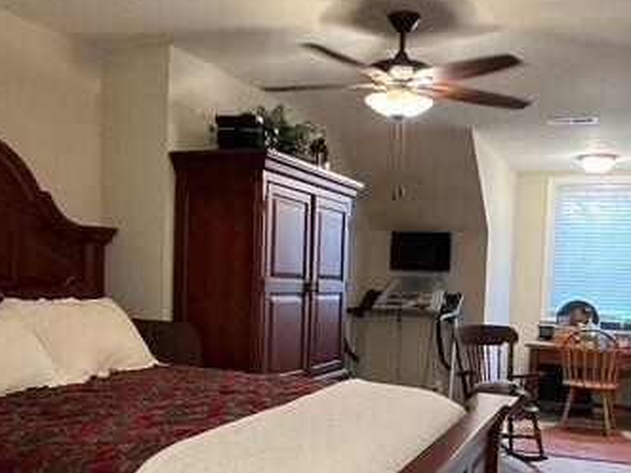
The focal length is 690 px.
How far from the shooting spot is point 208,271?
3.75 metres

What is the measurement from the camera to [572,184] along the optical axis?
6.79m

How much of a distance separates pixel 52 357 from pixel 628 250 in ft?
18.1

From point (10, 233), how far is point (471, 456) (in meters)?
2.34

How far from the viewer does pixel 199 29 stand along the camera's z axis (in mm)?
3517

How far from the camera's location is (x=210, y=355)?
3.71 metres

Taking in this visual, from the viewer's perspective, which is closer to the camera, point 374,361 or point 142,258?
point 142,258

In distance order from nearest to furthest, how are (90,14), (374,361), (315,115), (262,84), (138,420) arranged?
(138,420), (90,14), (262,84), (315,115), (374,361)

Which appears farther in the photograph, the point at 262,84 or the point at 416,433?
the point at 262,84

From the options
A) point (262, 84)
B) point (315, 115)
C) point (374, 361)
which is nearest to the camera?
point (262, 84)

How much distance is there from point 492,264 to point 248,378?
12.2ft

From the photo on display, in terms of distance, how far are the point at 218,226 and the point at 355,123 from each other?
1.95 m

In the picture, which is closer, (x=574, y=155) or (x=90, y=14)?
(x=90, y=14)

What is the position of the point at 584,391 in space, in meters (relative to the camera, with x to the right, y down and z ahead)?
(2.51, 1.45, 6.17)

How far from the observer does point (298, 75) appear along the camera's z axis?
13.8 feet

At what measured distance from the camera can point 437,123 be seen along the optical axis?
5090 millimetres

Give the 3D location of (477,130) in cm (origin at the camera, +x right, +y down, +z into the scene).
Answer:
(123, -78, 526)

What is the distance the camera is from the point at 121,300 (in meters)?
3.88

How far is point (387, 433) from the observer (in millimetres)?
1995

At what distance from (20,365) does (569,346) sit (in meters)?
4.40

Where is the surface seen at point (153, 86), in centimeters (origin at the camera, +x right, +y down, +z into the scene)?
(-85, -77, 383)

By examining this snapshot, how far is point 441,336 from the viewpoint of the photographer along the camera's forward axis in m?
5.90

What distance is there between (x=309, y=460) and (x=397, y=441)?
0.41m
